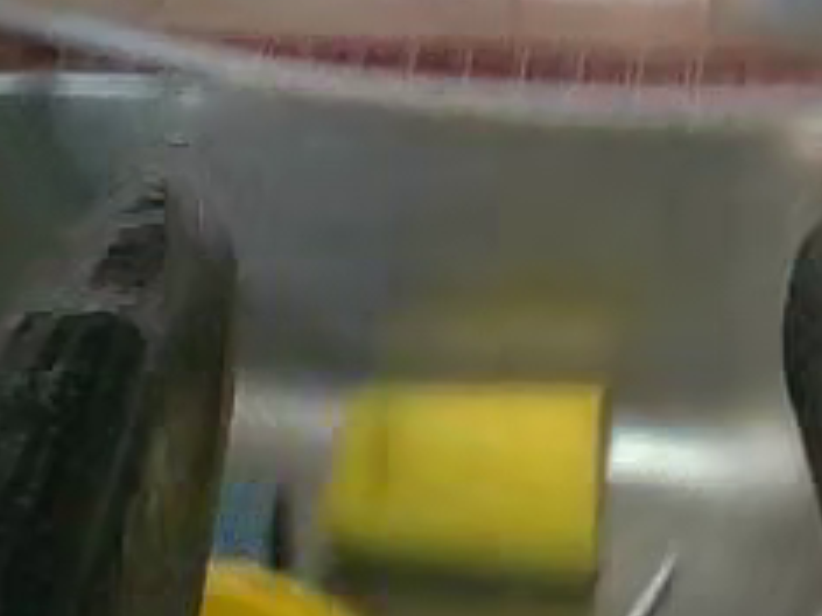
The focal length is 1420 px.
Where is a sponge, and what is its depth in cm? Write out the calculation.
Position in the image: (463, 481)
Opposite edges: (333, 471), (598, 486)
Span in pixels = √((598 − 333)² + (486 − 471)²) = 265 px
Actual span ≈ 9.1 cm
Depth = focal length × actual span / span in pixels = 1420 × 9.1 / 265 = 48.8 cm
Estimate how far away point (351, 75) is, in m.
0.478
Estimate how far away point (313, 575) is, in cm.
47.6
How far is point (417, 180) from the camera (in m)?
0.484
